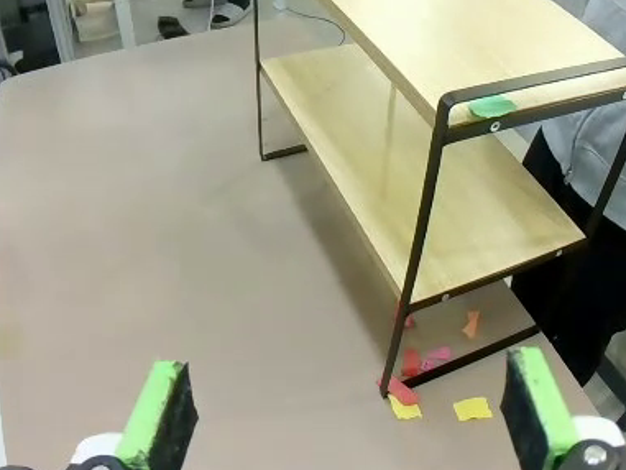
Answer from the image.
**Question:** Please tell me the depth of the small green scrap located at column 492, row 107 as seen from the camera. Use centimeters. Digits only.
**Answer:** 34.8

**Question:** The spot at column 224, row 433 vs the spot at column 584, row 68, which is nearer the lens?
**Answer:** spot at column 584, row 68

**Question:** Report the point-to-point distance between the spot at column 390, row 306 and the small green scrap located at column 492, row 107. Use centimeters. Digits only.
**Answer:** 36.0

**Question:** Which has more distance from the camera: the spot at column 521, row 258 or the spot at column 2, row 45?
**Answer:** spot at column 2, row 45

**Question:** Tell me the distance between the camera and the spot at column 395, row 129. Use centimeters. Digits only.
**Answer:** 63.0

